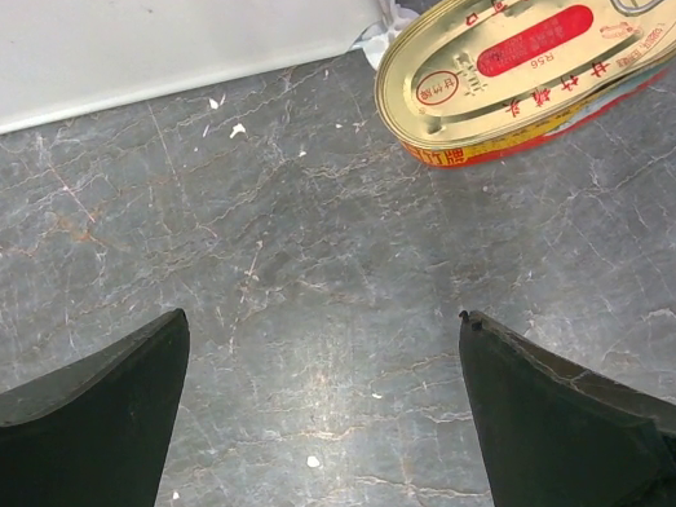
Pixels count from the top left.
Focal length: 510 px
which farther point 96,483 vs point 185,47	Point 185,47.
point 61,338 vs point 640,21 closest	Point 640,21.
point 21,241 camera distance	361 mm.
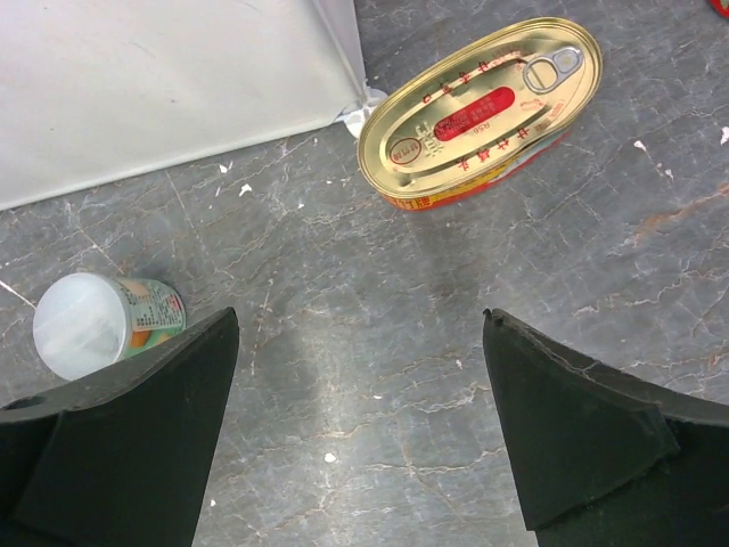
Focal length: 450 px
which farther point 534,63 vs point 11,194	Point 11,194.
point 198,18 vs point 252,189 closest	Point 198,18.
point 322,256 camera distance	317 mm.
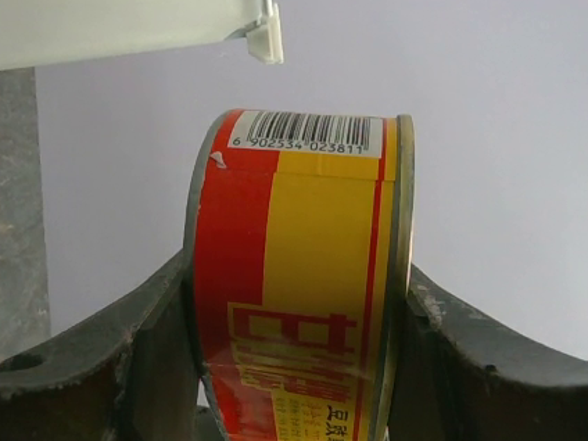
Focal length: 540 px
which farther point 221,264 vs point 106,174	Point 106,174.
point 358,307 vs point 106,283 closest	Point 358,307.
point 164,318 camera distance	98 mm.
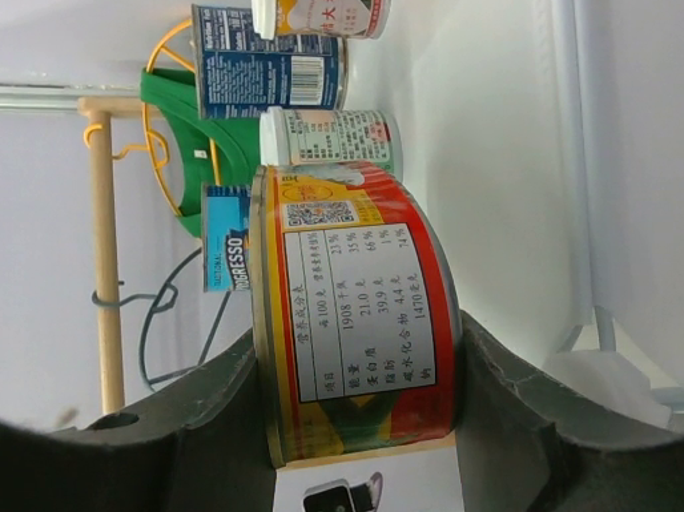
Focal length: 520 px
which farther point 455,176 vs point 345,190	Point 455,176.
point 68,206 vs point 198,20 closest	Point 198,20.
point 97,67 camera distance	741 mm.
